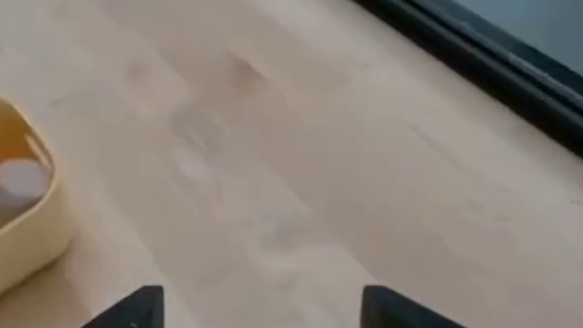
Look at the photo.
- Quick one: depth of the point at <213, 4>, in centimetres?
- Roughly 45.2 cm.
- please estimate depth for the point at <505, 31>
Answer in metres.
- It's about 1.864 m away.
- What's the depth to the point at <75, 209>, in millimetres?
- I'd say 312 mm.
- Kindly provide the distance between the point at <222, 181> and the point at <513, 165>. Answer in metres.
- roughly 0.179 m
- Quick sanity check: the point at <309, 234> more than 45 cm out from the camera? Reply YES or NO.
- NO
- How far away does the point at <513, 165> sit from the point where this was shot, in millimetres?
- Depth: 348 mm.
